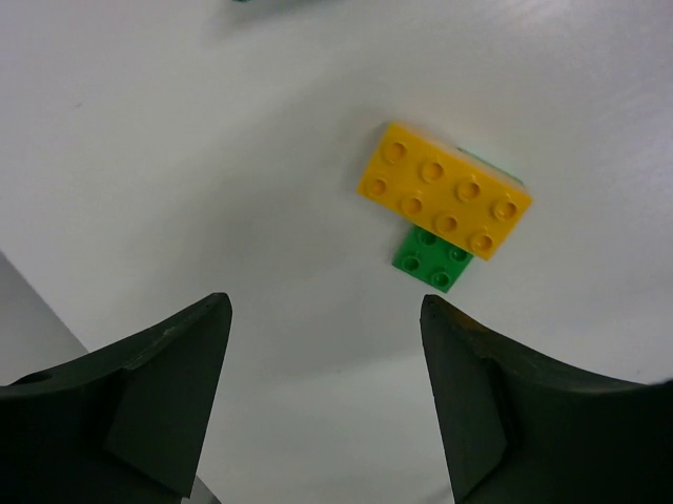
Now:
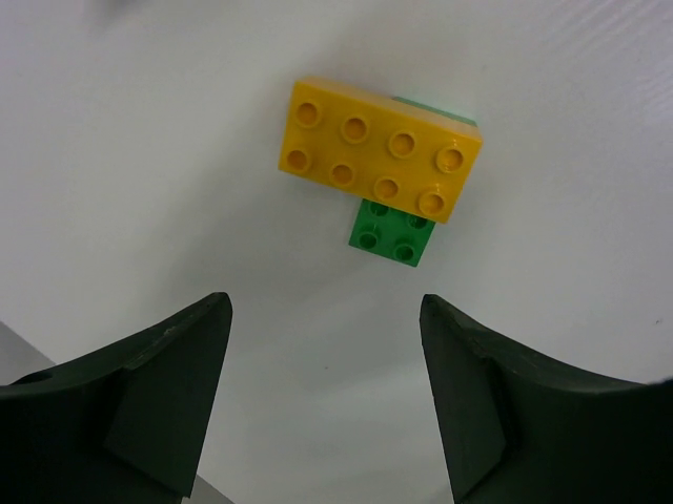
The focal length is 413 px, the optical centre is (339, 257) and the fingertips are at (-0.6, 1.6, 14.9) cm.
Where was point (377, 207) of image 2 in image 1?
[427, 237]
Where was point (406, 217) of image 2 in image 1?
[450, 250]
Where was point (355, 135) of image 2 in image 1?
[432, 177]
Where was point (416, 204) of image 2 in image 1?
[468, 241]
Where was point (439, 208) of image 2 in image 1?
[486, 247]
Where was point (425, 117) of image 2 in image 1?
[491, 172]
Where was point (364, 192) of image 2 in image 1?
[426, 224]
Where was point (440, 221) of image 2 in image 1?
[483, 258]
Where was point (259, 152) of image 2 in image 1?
[329, 171]
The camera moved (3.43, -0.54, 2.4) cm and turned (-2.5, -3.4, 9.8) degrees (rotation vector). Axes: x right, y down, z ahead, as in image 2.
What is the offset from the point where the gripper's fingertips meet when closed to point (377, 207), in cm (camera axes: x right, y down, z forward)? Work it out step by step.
In image 1: (427, 237)
Lens distortion: small
Corrected for the turn = (427, 237) rotated by (2.5, 3.4, -9.8) degrees = (447, 201)
Disparity in x = 447 - 377 = 70 px
Pixels from centre = 447 - 339 = 108 px
Depth = (focal length * move right - pixels from centre * move ahead) / disparity = (413 * 3.43 - 108 * 2.4) / 70 = (1416.59 - 259.2) / 70 = 1157.39 / 70 = 16.5 cm
Right of the camera = (x - centre x) * depth / focal length = (377 - 339) * 16.5 / 413 = 1.5 cm
Down from the camera = (y - centre y) * depth / focal length = (207 - 257) * 16.5 / 413 = -2.0 cm
From the fingertips = (right, down, depth) - fingertips = (1.5, -2.0, 16.5) - (-0.6, 1.6, 14.9) = (2.1, -3.6, 1.6) cm
Would the fingertips close on that exact spot? no
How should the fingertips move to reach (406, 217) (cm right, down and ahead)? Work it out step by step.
In image 1: (450, 250)
Lens distortion: small
Corrected for the turn = (450, 250) rotated by (2.5, 3.4, -9.8) degrees = (473, 210)
Disparity in x = 473 - 406 = 67 px
Pixels from centre = 473 - 339 = 134 px
Depth = (focal length * move right - pixels from centre * move ahead) / disparity = (413 * 3.43 - 134 * 2.4) / 67 = (1416.59 - 321.6) / 67 = 1094.99 / 67 = 16.3 cm
Right of the camera = (x - centre x) * depth / focal length = (406 - 339) * 16.3 / 413 = 2.6 cm
Down from the camera = (y - centre y) * depth / focal length = (217 - 257) * 16.3 / 413 = -1.6 cm
From the fingertips = (right, down, depth) - fingertips = (2.6, -1.6, 16.3) - (-0.6, 1.6, 14.9) = (3.2, -3.2, 1.4) cm
Would the fingertips close on that exact spot? no
